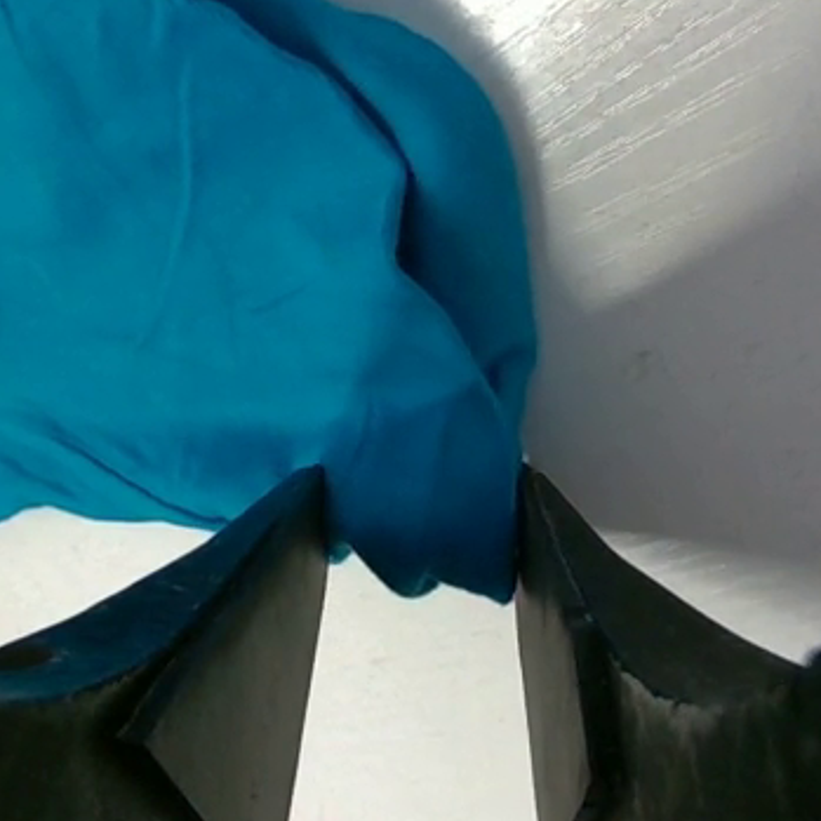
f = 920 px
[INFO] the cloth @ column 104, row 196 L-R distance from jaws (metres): 0.054 left
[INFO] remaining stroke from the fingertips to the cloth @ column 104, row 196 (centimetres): 4.1
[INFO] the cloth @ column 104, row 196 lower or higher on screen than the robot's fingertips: higher
